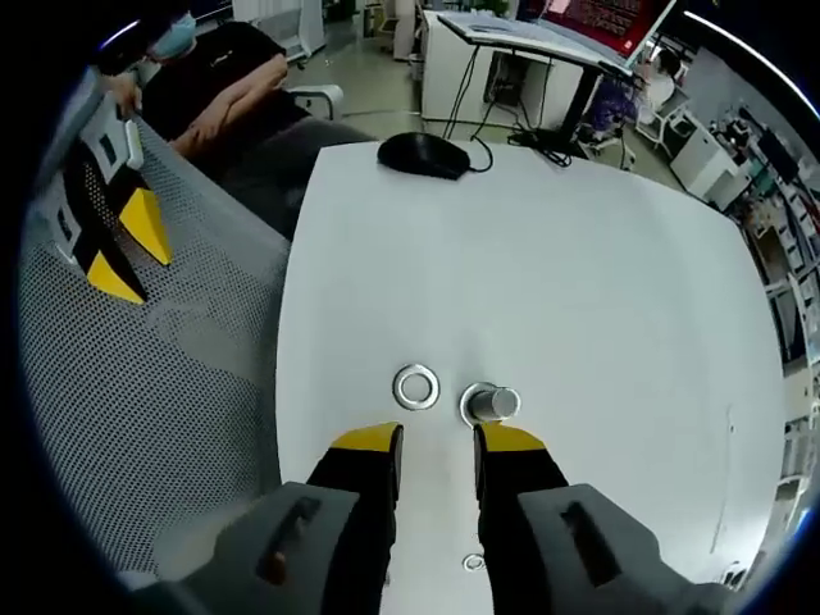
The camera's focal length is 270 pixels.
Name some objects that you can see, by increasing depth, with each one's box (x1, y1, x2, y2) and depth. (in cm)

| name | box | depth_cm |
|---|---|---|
| silver metal cylinder | [468, 387, 520, 422] | 13.6 |
| silver metal washer | [459, 382, 497, 428] | 19.7 |
| silver metal washer | [393, 364, 439, 411] | 20.7 |
| black computer mouse | [378, 132, 470, 181] | 28.2 |

